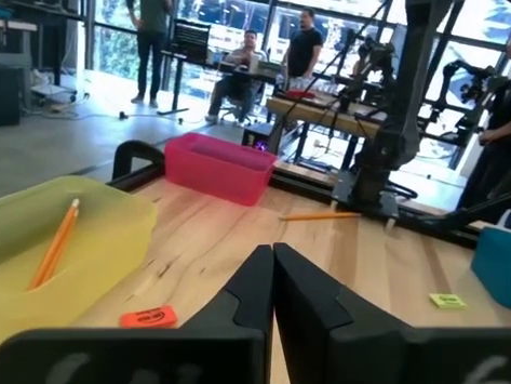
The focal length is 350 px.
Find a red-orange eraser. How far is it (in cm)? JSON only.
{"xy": [156, 318], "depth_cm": 31.9}
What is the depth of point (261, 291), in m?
0.07
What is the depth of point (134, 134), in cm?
350.1
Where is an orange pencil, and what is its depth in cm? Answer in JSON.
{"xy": [48, 259], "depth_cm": 33.8}
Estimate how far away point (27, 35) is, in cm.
322.0
